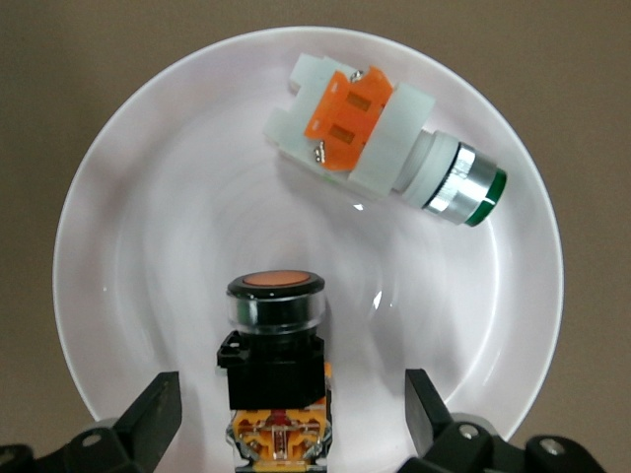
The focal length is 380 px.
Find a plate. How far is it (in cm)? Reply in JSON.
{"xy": [149, 247], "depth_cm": 15.2}
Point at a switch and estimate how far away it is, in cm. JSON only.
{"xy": [293, 408], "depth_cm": 12.9}
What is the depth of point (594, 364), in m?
0.155
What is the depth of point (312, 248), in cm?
15.2
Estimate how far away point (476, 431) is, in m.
0.102
